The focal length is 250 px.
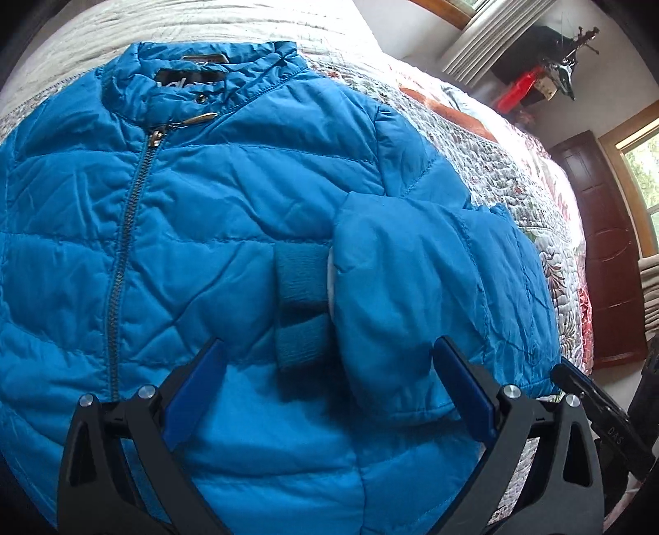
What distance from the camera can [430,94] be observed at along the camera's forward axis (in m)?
0.85

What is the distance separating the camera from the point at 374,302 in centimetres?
10.7

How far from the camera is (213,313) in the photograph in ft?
0.36

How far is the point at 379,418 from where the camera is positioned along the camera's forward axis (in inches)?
4.10

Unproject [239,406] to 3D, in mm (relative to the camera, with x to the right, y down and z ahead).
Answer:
(-42, 63, 99)

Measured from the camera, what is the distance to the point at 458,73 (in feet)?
3.83

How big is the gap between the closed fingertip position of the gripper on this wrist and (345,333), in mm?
28

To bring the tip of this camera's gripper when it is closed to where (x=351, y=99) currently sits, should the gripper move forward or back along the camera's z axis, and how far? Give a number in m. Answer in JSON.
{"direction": "forward", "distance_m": 0.046}

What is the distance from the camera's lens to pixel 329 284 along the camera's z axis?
0.379 feet

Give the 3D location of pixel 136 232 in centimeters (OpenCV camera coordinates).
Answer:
(-10.4, -2.0, 10.6)

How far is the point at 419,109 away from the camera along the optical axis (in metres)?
0.25

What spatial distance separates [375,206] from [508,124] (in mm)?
1738

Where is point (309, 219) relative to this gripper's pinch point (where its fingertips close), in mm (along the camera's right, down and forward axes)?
(-12, -64, 10)

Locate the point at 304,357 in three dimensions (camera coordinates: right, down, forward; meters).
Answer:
(-0.012, 0.040, 0.110)

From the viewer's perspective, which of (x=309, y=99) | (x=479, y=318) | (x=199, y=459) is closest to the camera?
(x=199, y=459)

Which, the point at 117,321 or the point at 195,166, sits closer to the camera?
the point at 117,321

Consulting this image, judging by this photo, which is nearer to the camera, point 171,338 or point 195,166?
point 171,338

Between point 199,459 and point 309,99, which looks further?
point 309,99

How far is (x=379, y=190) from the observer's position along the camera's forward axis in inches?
6.31

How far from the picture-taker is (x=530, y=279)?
6.00 inches

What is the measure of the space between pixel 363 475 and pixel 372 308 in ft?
0.30

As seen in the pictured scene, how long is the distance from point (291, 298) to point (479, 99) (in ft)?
7.03

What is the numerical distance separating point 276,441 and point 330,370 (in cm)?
4.5

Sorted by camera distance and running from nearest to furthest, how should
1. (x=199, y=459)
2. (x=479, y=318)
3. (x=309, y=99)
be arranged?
(x=199, y=459) < (x=479, y=318) < (x=309, y=99)

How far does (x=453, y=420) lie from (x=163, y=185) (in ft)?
0.74

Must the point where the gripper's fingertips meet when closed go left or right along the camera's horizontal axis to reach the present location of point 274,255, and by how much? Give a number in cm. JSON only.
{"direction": "left", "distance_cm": 2.8}

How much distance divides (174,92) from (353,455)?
0.26m
